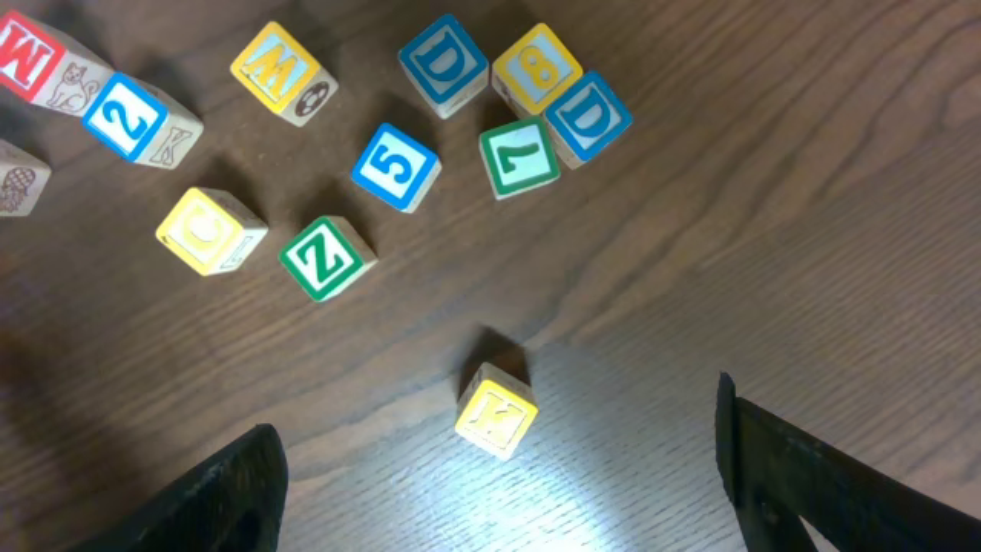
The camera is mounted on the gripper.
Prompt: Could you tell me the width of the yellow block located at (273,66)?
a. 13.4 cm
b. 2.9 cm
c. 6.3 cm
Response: b

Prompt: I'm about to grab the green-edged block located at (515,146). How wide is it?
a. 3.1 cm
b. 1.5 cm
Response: a

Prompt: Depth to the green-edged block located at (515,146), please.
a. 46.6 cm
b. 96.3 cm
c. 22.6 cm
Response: c

